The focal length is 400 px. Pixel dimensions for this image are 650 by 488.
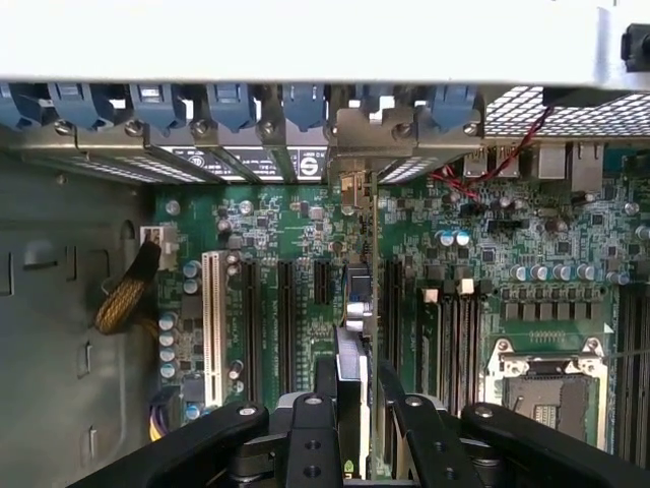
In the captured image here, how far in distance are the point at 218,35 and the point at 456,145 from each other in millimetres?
76

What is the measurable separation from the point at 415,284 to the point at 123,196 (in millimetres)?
167

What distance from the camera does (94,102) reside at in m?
0.106

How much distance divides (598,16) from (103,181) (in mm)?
191

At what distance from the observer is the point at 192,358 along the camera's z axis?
231mm

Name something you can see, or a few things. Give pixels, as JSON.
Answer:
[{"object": "gpu", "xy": [352, 305]}]

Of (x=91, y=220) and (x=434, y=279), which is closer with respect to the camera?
(x=91, y=220)

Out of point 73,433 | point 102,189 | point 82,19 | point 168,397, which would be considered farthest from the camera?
point 168,397

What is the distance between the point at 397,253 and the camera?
0.233m

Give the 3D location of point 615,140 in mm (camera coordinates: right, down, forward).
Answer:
(148, -55, 201)

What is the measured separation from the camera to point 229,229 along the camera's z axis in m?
0.228

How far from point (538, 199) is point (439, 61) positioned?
0.186 m

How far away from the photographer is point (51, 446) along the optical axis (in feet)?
0.487

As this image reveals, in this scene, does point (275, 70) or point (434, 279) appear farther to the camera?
point (434, 279)

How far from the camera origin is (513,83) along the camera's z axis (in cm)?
8.1

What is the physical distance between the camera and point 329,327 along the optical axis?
23.4cm

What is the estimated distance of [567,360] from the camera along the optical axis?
9.16 inches

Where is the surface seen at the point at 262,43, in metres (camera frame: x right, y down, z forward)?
(-0.012, -0.040, 0.077)
